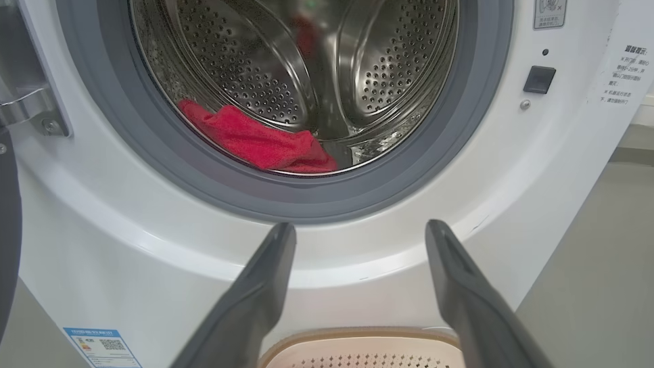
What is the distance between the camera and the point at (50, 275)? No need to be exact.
37 cm
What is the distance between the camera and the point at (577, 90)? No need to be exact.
25 cm
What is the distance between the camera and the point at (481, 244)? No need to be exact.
34 cm
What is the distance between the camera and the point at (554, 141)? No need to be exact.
27 cm
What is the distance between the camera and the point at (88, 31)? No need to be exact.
26 cm
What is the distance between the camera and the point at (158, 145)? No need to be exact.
33 cm
